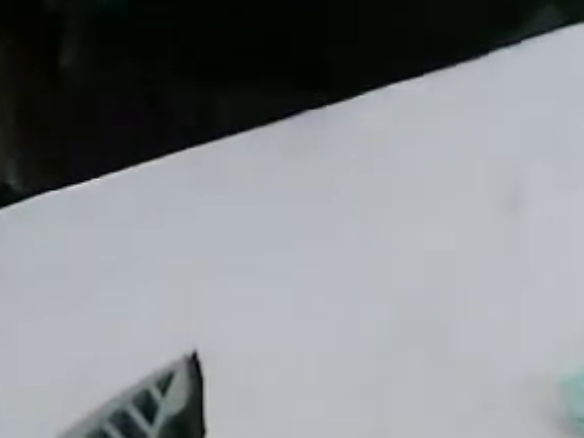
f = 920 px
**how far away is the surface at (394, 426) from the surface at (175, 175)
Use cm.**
Approximately 18 centimeters.

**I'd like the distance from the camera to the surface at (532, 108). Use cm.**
It's 47 centimeters away.

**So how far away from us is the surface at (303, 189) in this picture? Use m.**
It's 0.47 meters away.

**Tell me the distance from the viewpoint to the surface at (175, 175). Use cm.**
About 48 centimeters.

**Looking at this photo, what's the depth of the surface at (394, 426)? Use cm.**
Somewhere near 39 centimeters.

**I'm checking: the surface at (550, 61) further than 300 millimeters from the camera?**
yep

